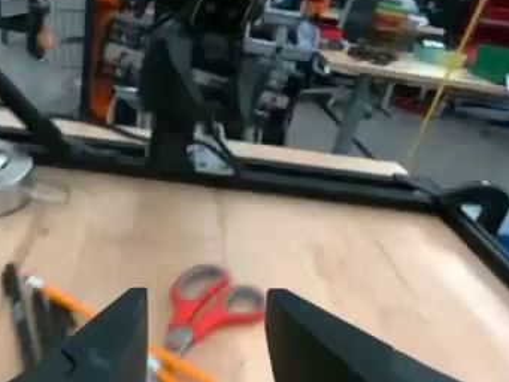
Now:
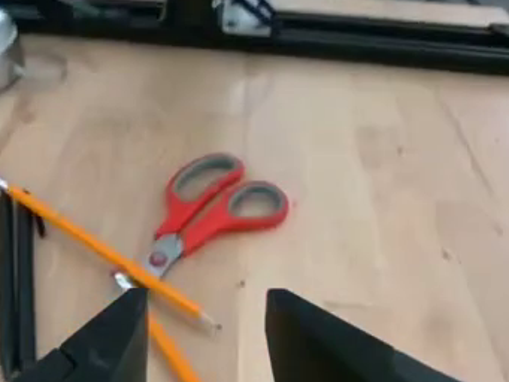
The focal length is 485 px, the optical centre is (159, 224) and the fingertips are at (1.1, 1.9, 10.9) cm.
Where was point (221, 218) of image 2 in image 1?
[219, 313]
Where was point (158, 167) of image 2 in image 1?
[159, 274]
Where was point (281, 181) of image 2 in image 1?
[258, 285]
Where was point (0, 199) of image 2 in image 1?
[33, 296]
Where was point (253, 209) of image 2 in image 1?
[242, 307]
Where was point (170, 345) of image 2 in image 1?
out of view
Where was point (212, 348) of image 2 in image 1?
out of view
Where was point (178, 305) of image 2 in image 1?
[196, 378]
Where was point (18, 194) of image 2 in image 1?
[51, 291]
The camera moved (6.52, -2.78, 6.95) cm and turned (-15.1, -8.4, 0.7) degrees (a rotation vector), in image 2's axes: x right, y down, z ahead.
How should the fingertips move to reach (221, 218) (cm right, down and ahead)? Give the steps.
In image 1: (219, 313)
Lens distortion: small
Without the rotation = (219, 313) rotated by (15.1, 8.4, -0.7) degrees = (292, 183)
Disparity in x = 292 - 221 = 71 px
Pixels from centre = 292 - 159 = 133 px
Depth = (focal length * move right - pixels from centre * move ahead) / disparity = (485 * 6.52 - 133 * 6.95) / 71 = (3162.2 - 924.35) / 71 = 2237.85 / 71 = 31.5 cm
Right of the camera = (x - centre x) * depth / focal length = (221 - 159) * 31.5 / 485 = 4.0 cm
Down from the camera = (y - centre y) * depth / focal length = (218 - 224) * 31.5 / 485 = -0.4 cm
From the fingertips = (right, down, depth) - fingertips = (4.0, -0.4, 31.5) - (1.1, 1.9, 10.9) = (2.9, -2.3, 20.6) cm
If I closed now, would that point be between the fingertips? no
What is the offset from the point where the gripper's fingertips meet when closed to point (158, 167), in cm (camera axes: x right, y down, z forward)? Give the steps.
In image 1: (159, 274)
Lens distortion: small
Without the rotation = (159, 274) rotated by (15.1, 8.4, -0.7) degrees = (231, 144)
Disparity in x = 231 - 158 = 73 px
Pixels from centre = 231 - 159 = 72 px
Depth = (focal length * move right - pixels from centre * move ahead) / disparity = (485 * 6.52 - 72 * 6.95) / 73 = (3162.2 - 500.4) / 73 = 2661.8 / 73 = 36.5 cm
Right of the camera = (x - centre x) * depth / focal length = (158 - 159) * 36.5 / 485 = -0.1 cm
Down from the camera = (y - centre y) * depth / focal length = (167 - 224) * 36.5 / 485 = -4.3 cm
From the fingertips = (right, down, depth) - fingertips = (-0.1, -4.3, 36.5) - (1.1, 1.9, 10.9) = (-1.2, -6.2, 25.6) cm
If I closed now, would that point be between the fingertips? no
